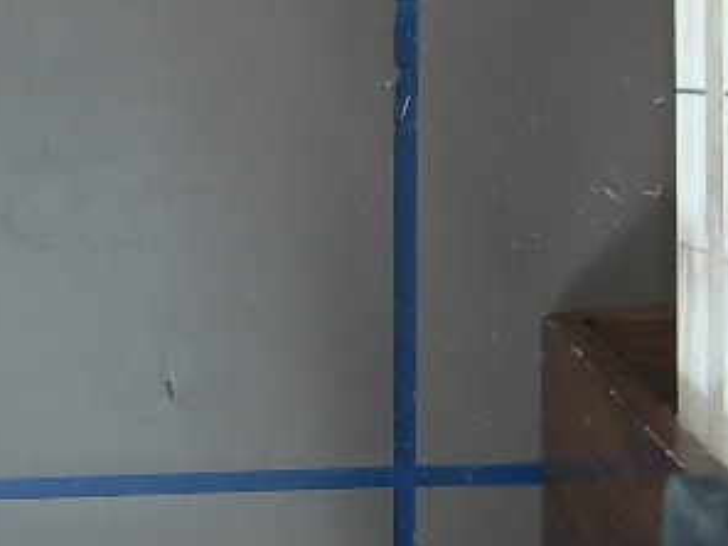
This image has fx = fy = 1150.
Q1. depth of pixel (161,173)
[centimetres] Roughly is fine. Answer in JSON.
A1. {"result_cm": 47}

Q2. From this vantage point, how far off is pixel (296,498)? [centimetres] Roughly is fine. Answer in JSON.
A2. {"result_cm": 51}

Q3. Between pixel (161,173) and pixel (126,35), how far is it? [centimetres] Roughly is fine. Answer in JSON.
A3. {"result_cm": 6}

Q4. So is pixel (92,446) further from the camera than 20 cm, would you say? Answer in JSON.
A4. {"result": true}

